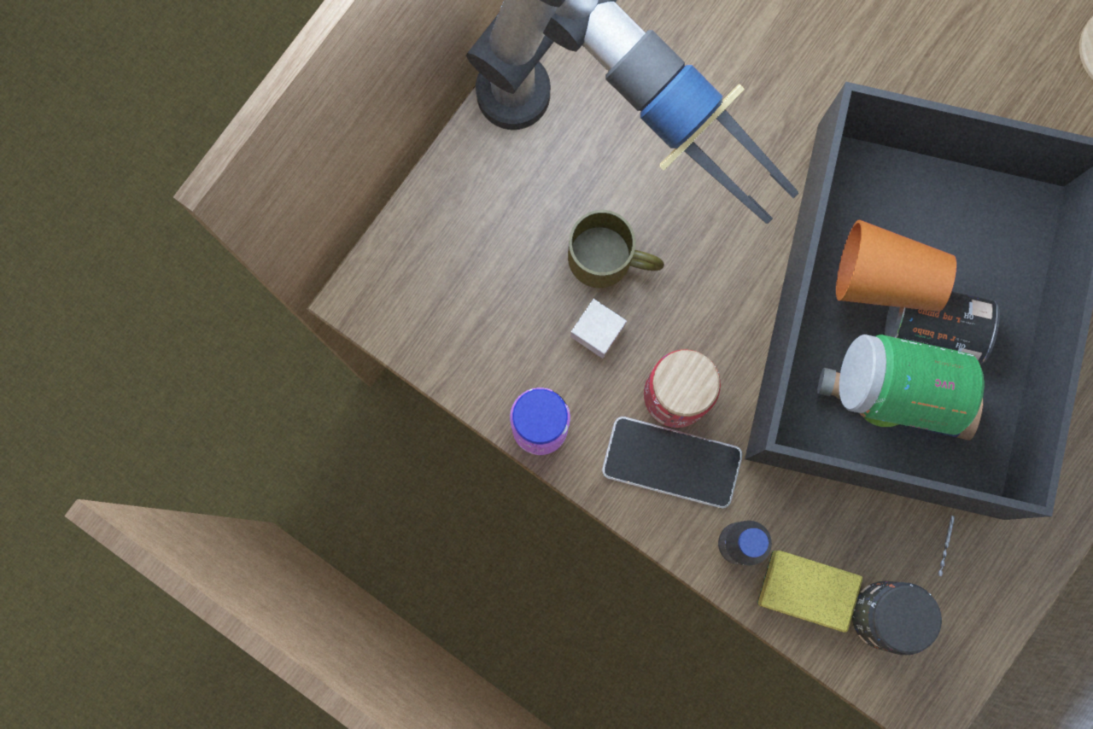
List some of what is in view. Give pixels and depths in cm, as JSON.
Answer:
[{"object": "bottle", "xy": [745, 543], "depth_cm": 167.6}, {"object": "mug", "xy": [605, 249], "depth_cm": 183.5}]

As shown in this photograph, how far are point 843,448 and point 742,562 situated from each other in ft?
0.66

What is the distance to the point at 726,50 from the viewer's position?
1.87m

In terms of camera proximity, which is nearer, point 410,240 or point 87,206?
point 410,240

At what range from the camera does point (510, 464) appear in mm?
2678

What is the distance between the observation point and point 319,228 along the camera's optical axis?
171.6 centimetres

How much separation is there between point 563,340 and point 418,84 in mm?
337

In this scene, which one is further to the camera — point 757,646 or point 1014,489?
point 757,646

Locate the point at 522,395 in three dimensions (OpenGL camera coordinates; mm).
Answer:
(-25, -33, -1669)

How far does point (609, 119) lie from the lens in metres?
1.86

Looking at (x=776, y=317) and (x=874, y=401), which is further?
(x=776, y=317)

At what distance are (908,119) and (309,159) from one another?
66.0 centimetres

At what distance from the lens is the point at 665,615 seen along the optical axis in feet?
8.69

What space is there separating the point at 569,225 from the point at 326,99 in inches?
18.30

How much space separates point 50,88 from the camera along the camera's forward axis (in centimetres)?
275.2

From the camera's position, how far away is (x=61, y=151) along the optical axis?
2739mm

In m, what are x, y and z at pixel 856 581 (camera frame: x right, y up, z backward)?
(0.340, -0.239, -1.757)

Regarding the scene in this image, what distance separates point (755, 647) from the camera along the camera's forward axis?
8.674 feet
